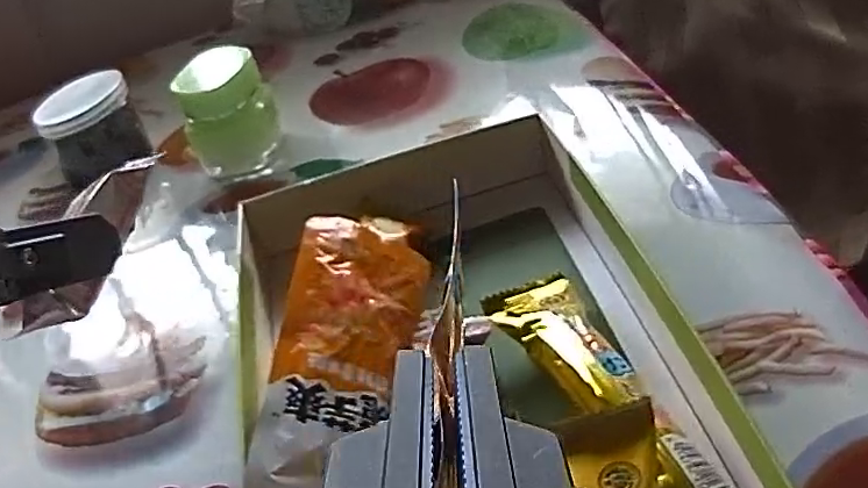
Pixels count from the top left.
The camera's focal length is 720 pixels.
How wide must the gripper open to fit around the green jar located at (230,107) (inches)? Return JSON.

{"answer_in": 2.2}

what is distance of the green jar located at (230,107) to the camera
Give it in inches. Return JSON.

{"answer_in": 15.7}

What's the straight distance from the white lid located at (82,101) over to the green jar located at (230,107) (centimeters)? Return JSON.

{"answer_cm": 11.9}

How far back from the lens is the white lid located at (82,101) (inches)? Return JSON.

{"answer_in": 16.9}

